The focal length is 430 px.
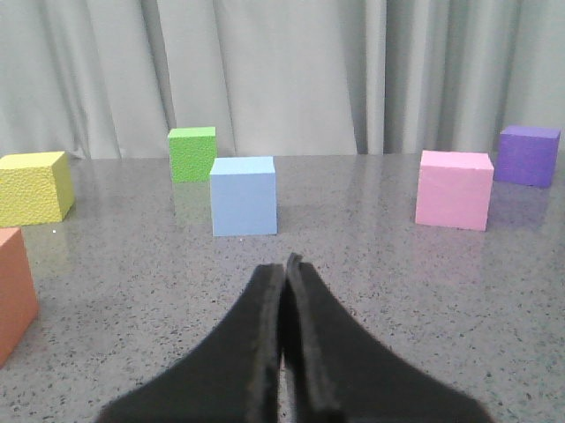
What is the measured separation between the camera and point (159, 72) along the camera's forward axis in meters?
0.681

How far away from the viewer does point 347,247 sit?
38.0cm

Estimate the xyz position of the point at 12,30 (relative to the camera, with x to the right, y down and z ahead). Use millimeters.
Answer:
(-399, -239, 643)

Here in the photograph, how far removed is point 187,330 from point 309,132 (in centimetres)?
46.4

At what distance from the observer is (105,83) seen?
26.21 inches

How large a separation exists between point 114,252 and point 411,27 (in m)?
0.533

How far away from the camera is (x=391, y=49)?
2.236ft

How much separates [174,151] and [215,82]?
0.159 meters

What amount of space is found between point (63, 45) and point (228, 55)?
253 millimetres

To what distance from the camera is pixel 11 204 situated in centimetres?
43.6

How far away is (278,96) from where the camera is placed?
0.678 metres

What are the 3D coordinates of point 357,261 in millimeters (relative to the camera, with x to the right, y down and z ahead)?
(61, 57, 356)

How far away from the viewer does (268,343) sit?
7.9cm

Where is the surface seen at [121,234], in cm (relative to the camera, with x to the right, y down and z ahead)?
(-15.6, 4.1, 41.9)

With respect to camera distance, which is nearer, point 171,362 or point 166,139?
point 171,362

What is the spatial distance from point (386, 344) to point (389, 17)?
55.5 centimetres

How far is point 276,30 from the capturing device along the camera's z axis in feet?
2.135

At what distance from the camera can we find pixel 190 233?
1.370 ft

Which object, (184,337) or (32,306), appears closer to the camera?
(184,337)

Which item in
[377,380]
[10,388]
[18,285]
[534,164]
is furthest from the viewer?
[534,164]

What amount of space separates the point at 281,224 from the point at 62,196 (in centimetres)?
23.6

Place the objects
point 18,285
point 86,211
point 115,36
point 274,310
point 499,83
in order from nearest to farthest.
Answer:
point 274,310 → point 18,285 → point 86,211 → point 115,36 → point 499,83

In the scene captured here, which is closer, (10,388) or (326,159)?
(10,388)
